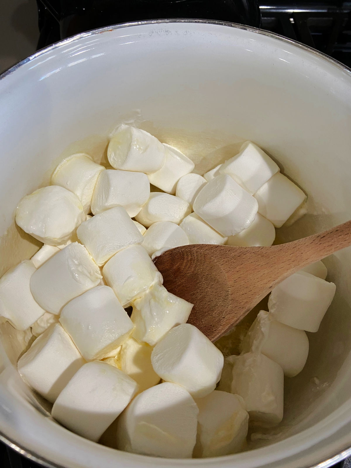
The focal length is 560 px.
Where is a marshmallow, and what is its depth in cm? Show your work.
Location: (93, 399)
Opposite edges: (63, 425), (123, 373)
Apparent size = √((123 - 63)² + (425 - 373)²) = 79 px
True size ≈ 3.2 cm
Distance from the camera = focal length · true size / apparent size = 560 · 3.2 / 79 = 22.7 cm
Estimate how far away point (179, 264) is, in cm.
27.7
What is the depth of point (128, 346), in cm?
26.3
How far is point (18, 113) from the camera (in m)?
0.246
